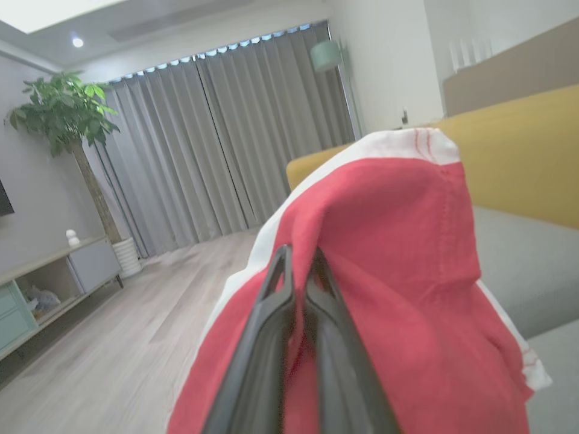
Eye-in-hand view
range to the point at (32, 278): 2048 mm
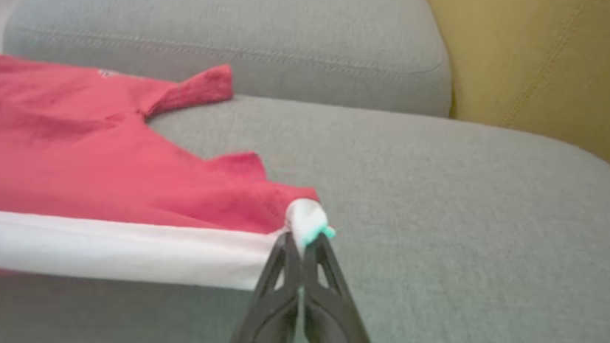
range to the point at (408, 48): 449 mm
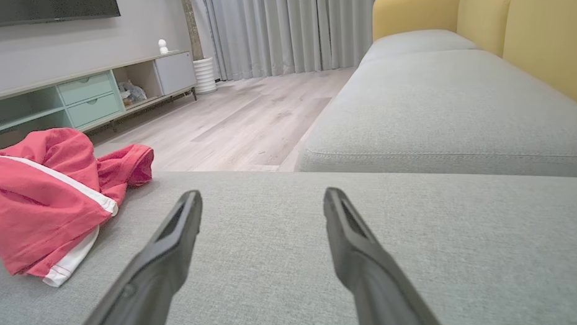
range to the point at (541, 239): 257 mm
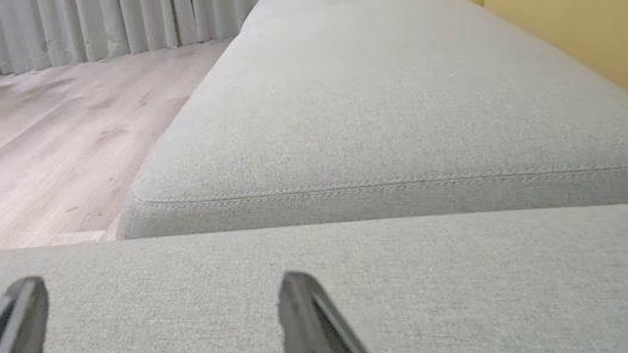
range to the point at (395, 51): 891 mm
